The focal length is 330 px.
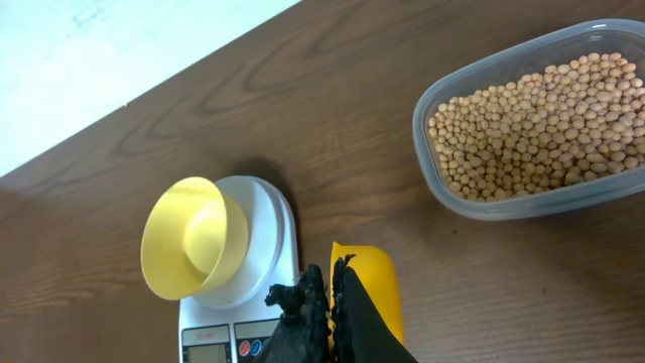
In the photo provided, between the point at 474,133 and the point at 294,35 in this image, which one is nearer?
the point at 474,133

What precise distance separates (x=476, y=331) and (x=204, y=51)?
532mm

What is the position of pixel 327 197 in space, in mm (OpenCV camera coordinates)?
(8, 18, 352)

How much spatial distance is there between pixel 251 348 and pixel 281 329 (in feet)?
0.947

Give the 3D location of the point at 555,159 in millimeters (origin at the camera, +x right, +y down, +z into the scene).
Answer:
(163, -14, 223)

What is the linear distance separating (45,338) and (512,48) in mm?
707

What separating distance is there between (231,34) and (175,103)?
0.476 feet

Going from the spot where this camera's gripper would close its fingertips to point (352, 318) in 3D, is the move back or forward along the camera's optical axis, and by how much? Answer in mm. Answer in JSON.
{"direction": "back", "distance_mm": 28}

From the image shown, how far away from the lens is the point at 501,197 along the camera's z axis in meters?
0.224

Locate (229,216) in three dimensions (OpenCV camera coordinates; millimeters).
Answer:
(-82, 33, 298)

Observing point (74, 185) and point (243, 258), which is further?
point (74, 185)

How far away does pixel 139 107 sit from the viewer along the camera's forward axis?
59.3 centimetres

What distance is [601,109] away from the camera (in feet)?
0.722

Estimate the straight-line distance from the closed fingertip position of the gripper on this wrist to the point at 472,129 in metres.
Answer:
0.210

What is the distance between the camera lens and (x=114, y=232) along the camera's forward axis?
507mm

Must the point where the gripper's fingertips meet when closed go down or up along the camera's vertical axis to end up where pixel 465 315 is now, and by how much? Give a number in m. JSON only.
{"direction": "down", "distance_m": 0.073}

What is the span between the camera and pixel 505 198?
224 millimetres

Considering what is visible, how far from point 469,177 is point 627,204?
0.120 metres

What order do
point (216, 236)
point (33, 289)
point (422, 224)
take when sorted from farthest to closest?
point (33, 289) → point (216, 236) → point (422, 224)

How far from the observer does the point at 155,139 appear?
1.758 ft

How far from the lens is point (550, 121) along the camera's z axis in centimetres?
23.0

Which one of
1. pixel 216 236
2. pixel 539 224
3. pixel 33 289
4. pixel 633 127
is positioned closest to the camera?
pixel 633 127

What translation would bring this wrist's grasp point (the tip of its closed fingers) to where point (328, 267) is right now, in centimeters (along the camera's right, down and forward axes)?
(0.9, 5.3, 23.1)

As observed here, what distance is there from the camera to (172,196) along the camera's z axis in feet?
1.128

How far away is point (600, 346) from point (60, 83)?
765 millimetres

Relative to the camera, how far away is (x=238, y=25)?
1.629 feet

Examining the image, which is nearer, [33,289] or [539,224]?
[539,224]
